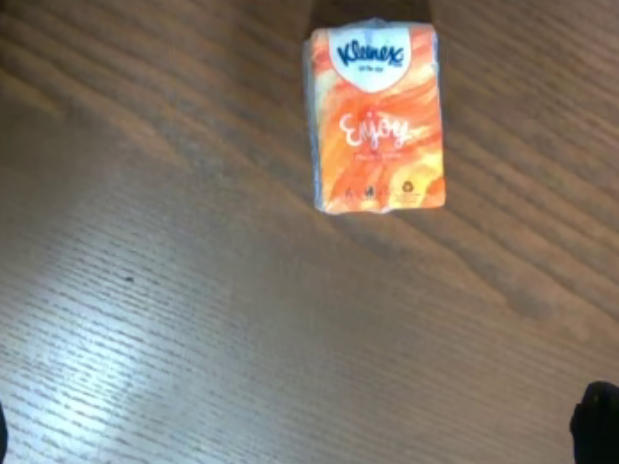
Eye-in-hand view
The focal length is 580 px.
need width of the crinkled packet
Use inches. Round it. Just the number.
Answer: 2
